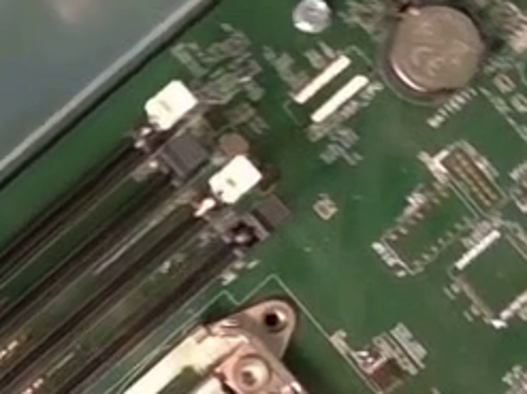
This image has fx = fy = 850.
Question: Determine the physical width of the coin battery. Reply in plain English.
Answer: The coin battery: about 22 millimeters.

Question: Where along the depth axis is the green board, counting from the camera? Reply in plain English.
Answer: Looks like 191 millimeters.

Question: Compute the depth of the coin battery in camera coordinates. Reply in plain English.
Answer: Somewhere near 185 millimeters.

